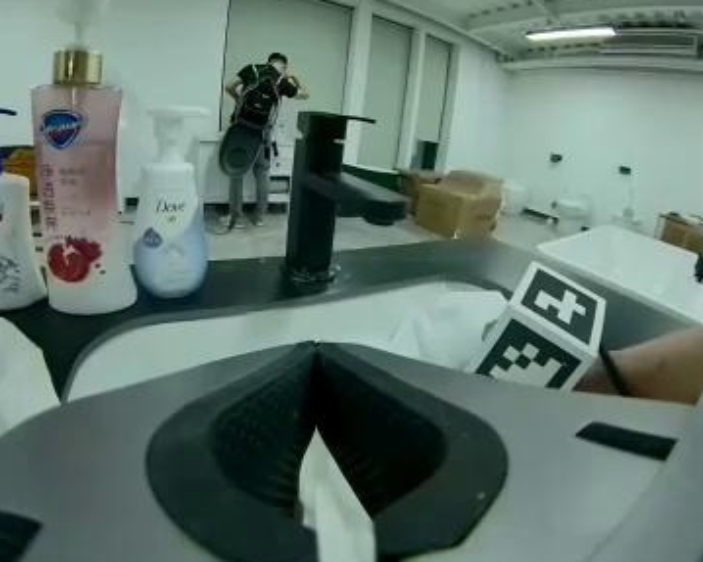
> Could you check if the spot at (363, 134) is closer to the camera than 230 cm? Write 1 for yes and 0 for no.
0
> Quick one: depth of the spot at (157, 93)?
approx. 215.1 cm
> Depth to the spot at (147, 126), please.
approx. 225.5 cm
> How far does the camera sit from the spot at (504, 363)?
approx. 18.7 cm
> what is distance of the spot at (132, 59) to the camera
approx. 185.4 cm
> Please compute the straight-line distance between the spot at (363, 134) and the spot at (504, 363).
approx. 406.6 cm
